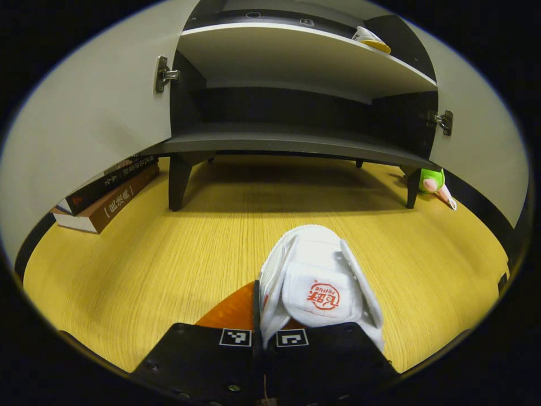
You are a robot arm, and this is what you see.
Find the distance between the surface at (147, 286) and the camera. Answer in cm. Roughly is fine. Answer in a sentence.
The surface at (147, 286) is at a depth of 15 centimetres.
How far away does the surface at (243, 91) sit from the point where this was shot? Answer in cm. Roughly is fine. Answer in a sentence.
Relative to the camera, the surface at (243, 91) sits at a depth of 37 centimetres.
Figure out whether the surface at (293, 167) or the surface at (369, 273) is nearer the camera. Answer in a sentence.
In the depth comparison of the surface at (369, 273) and the surface at (293, 167), the closer one is the surface at (369, 273).
